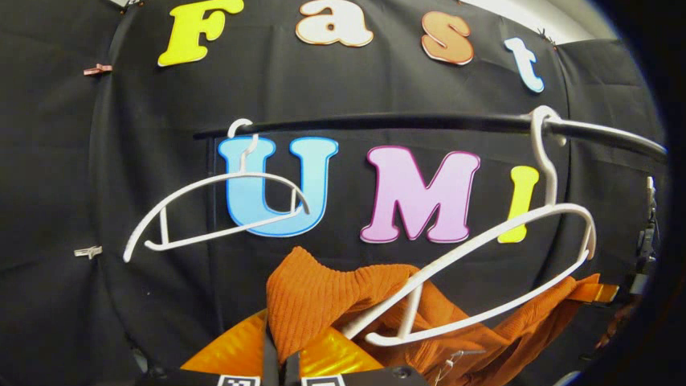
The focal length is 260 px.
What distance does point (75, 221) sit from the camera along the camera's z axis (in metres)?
0.484

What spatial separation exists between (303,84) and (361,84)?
0.172m

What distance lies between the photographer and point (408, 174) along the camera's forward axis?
73.0cm

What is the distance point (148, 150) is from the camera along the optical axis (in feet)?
2.019

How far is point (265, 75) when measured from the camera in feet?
2.139

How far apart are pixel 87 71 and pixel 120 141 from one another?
13.98 inches

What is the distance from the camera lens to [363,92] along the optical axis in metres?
0.700

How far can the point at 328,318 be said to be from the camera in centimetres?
10.9

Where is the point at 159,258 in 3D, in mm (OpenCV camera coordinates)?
(-591, 256, 663)

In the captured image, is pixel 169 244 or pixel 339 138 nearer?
pixel 169 244

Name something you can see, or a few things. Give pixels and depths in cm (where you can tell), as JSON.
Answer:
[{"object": "white plastic hanger", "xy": [492, 273]}, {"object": "rust-orange ribbed knit garment", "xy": [331, 293]}, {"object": "black clothes rail", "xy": [411, 122], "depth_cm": 24.0}]

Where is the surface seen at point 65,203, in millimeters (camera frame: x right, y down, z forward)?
(-851, 44, 443)

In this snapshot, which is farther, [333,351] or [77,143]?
[77,143]

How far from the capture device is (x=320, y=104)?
68.8 cm

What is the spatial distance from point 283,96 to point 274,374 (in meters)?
0.728

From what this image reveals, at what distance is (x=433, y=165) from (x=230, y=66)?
69.5 centimetres

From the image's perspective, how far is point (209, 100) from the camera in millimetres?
633

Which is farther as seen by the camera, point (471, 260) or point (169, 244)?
point (471, 260)
